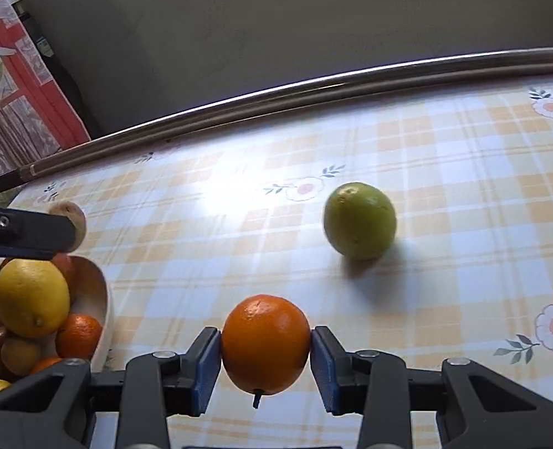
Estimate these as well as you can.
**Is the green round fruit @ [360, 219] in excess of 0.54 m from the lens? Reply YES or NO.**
NO

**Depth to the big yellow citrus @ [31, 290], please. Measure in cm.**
It's roughly 22.9 cm from the lens.

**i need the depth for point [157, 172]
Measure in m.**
About 0.449 m from the camera.

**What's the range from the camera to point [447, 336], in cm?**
About 19.7 cm.

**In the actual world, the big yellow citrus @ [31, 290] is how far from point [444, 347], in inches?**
Approximately 9.7 in.

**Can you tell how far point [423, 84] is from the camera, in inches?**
Roughly 15.5 in.

